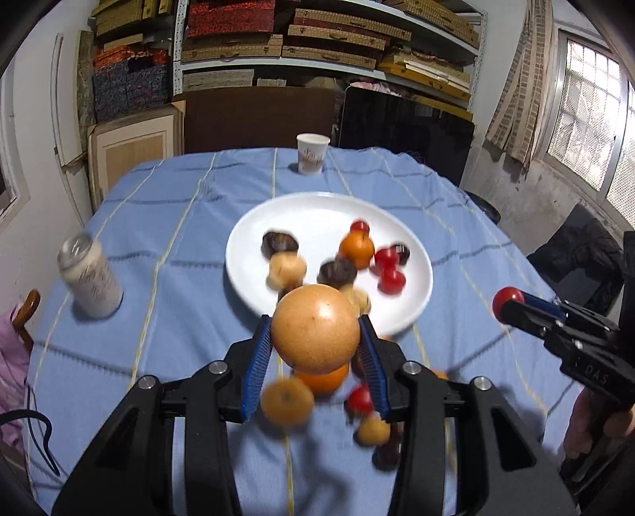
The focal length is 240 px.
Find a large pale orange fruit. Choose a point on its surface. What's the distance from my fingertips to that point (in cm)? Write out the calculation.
Where the fingertips would meet: pixel (313, 325), depth ≈ 13.1 cm
Large pale orange fruit: pixel (316, 330), depth ≈ 10.0 cm
Ahead = object depth - fingertip depth = 10.0 - 13.1 = -3.1 cm
Right of the fingertips ≈ 0.1 cm
Down from the fingertips ≈ -0.6 cm
Distance = sqrt(ahead^2 + right^2 + down^2) = sqrt((-3.1)^2 + 0.1^2 + (-0.6)^2) = 3.2 cm
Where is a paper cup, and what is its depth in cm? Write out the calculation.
Pixel: (312, 153)
Opposite edges: (297, 153), (326, 153)
Size in the image = 326 - 297 = 29 px
Actual size ≈ 6.1 cm
Distance = focal length * actual size / size in the image = 240 * 6.1 / 29 = 50.5 cm
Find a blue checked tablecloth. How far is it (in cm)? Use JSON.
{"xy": [179, 222], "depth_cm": 35.2}
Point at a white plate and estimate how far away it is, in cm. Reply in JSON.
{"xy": [318, 214], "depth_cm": 37.5}
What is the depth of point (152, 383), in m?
0.063
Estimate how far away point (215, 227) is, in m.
0.352
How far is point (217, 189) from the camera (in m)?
0.436
